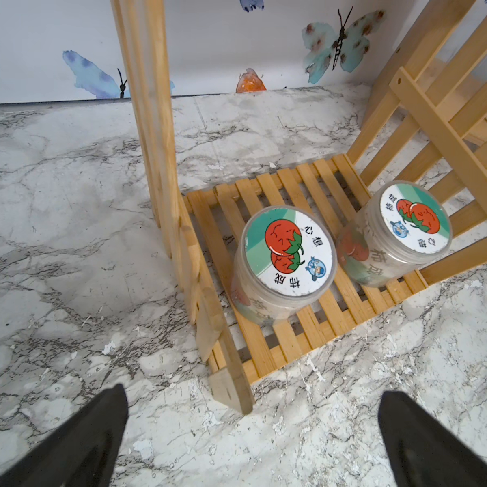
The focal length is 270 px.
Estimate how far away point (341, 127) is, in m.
0.466
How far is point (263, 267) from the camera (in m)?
0.212
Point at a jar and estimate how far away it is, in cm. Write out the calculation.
Location: (395, 235)
Edges: (368, 201), (413, 269)
Size in pixels = √((413 - 368)² + (269 - 201)²) = 82 px
Physical size ≈ 7.6 cm
Depth = focal length · physical size / size in pixels = 270 · 7.6 / 82 = 25.0 cm
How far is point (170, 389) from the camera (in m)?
0.261
